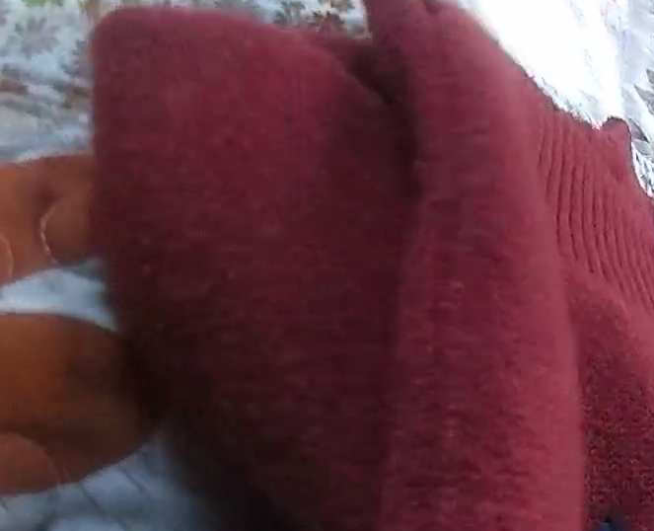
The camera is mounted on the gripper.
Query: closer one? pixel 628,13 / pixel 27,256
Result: pixel 27,256
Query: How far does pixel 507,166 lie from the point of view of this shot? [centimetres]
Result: 10.1 centimeters
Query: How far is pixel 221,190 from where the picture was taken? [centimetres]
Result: 9.5 centimeters
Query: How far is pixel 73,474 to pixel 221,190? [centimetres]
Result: 4.8 centimeters
